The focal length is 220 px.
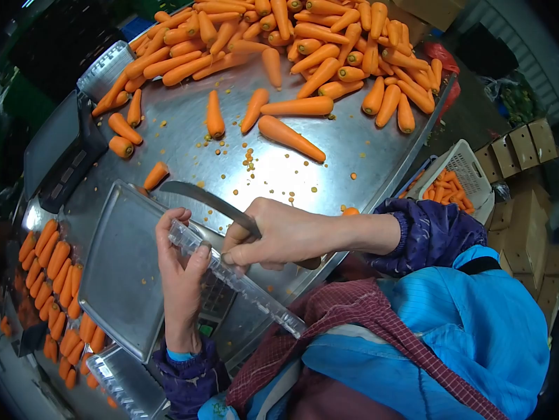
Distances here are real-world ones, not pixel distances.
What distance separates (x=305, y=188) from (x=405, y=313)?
0.370 metres

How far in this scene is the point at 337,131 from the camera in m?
0.522

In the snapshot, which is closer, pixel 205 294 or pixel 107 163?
pixel 205 294

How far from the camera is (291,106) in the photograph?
19.14 inches

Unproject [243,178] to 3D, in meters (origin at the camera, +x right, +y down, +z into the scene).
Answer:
(-0.083, -0.073, 0.489)

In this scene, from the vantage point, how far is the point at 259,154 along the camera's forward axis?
19.71 inches

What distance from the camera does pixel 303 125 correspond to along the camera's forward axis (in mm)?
518

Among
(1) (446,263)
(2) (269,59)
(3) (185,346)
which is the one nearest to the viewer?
(1) (446,263)

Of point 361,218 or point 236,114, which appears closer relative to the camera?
point 361,218

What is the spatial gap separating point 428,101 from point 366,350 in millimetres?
707

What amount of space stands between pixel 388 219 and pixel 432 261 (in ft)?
0.254

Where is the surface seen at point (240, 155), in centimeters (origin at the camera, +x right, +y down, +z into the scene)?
(-9.2, -12.9, 49.6)

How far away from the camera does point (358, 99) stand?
546 millimetres

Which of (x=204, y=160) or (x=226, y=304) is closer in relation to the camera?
(x=226, y=304)

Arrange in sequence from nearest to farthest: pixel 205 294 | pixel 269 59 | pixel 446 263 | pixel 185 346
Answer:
pixel 446 263, pixel 185 346, pixel 205 294, pixel 269 59

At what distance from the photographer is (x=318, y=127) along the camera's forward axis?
52.1cm

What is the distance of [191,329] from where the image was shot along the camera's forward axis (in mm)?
222

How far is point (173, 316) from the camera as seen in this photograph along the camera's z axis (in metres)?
0.200

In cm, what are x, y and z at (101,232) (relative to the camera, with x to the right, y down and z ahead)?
(-38.6, 4.7, 34.8)

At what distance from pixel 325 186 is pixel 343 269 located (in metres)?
0.196

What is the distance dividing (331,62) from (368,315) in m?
0.576

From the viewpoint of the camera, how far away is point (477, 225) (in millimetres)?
177

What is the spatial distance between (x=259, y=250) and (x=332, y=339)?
4.38 inches
